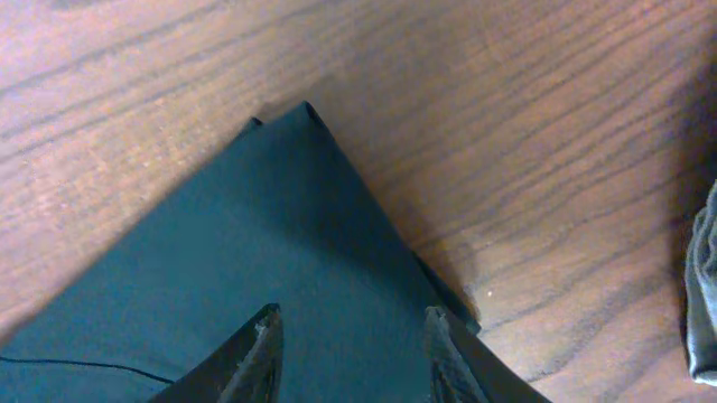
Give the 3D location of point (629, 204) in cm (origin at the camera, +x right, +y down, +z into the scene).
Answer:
(10.4, 0.2, 13.7)

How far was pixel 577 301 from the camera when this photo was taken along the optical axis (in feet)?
0.460

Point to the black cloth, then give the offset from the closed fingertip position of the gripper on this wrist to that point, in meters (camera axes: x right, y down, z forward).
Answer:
(258, 245), offset (-0.042, -0.015, 0.064)

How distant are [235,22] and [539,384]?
0.195 m

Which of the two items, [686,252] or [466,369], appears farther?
[686,252]

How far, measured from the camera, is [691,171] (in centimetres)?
13.4

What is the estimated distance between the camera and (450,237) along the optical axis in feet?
0.479

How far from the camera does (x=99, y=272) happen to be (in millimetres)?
168

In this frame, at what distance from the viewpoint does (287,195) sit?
0.156m

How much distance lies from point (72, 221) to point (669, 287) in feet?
0.835

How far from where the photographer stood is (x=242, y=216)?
0.521 ft

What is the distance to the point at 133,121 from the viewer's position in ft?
0.536

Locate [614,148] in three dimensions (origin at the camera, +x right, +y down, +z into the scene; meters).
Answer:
(0.099, -0.020, 0.137)

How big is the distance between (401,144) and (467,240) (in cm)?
4.7

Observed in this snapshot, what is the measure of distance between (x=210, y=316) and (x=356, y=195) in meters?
0.086

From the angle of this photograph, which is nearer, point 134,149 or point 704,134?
point 704,134

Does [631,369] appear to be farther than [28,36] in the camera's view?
No

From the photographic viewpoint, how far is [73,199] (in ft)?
0.553
